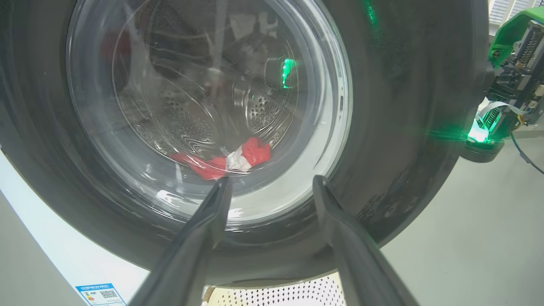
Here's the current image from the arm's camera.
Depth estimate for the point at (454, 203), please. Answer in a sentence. The camera is 86.9 cm from the point at (454, 203).
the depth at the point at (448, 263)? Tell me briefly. Around 60.9 cm.
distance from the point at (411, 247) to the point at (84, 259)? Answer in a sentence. The distance is about 86.0 cm.
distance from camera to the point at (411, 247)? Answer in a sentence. The camera is 66.6 cm from the point at (411, 247).
